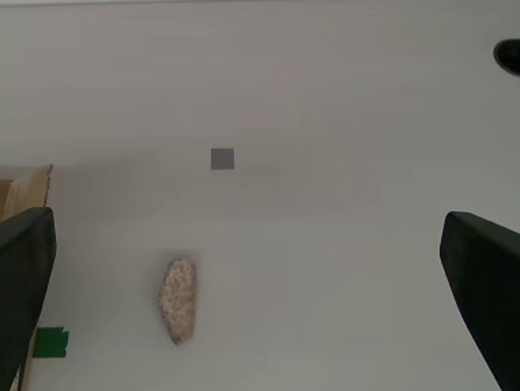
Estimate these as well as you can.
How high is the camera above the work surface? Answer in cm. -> 48.5 cm.
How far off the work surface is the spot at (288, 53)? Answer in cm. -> 0.0 cm.
